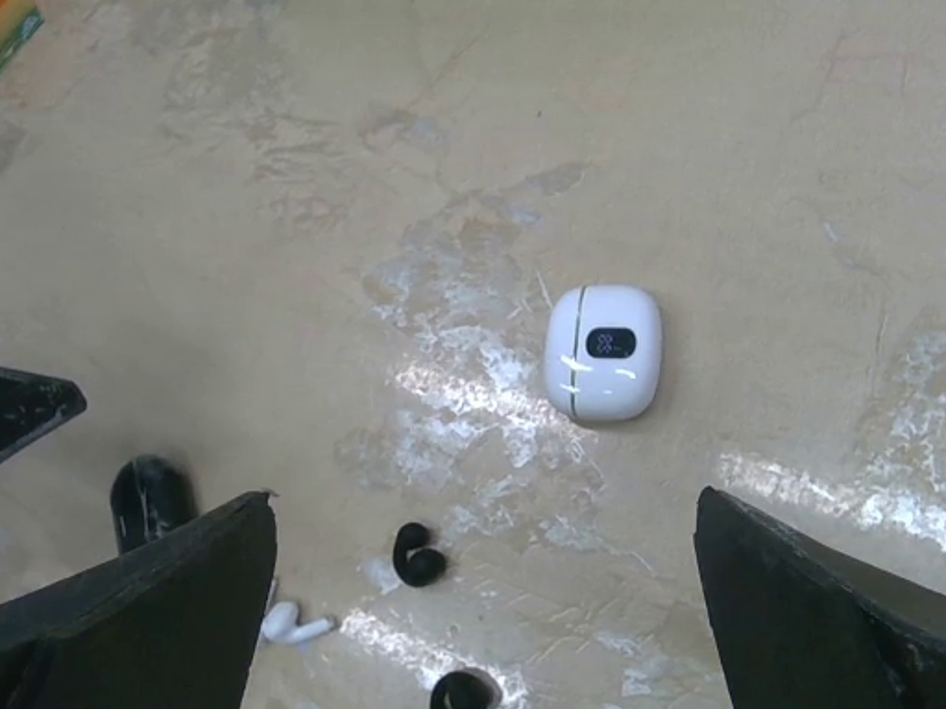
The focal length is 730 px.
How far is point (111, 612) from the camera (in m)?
0.09
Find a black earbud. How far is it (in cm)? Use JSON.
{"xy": [420, 569], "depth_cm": 29.7}
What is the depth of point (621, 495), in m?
0.28
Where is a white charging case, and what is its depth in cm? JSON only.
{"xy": [605, 348], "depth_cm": 27.3}
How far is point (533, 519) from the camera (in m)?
0.29
